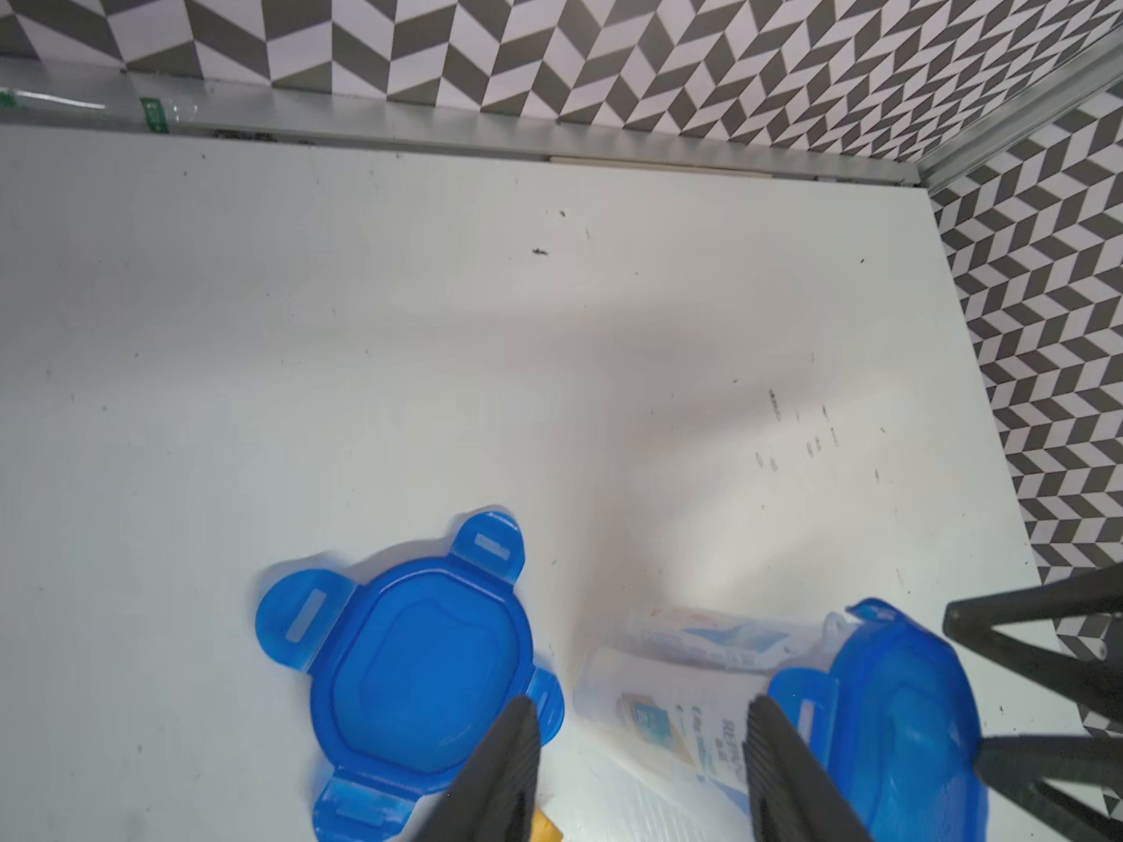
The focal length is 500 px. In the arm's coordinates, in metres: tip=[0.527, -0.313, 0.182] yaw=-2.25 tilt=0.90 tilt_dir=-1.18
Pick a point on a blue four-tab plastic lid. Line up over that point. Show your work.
Blue four-tab plastic lid: at (412, 649)
Spot straight below the gripper: (439, 637)
Error right in the picture ≈ -0.011 m
Error up in the picture ≈ -0.004 m
Picture right, in the arm's axes = (cos(yaw), sin(yaw)) = (cos(-2.25), sin(-2.25)) = (-0.628, -0.778)
Picture up, in the arm's axes = (-sin(yaw), cos(yaw)) = (0.778, -0.628)
Move = error right × picture right + error up × picture up = -0.011 × (-0.628, -0.778) + (-0.004) × (0.778, -0.628) = (0.004, 0.011) m
Goal = tip + move = (0.527, -0.313) + (0.004, 0.011) = (0.531, -0.302) m
Length of the move = √(0.004² + 0.011²) = 0.012 m
Lined up to begin with (within 0.02 m)? 0.012 < 0.02, so yes
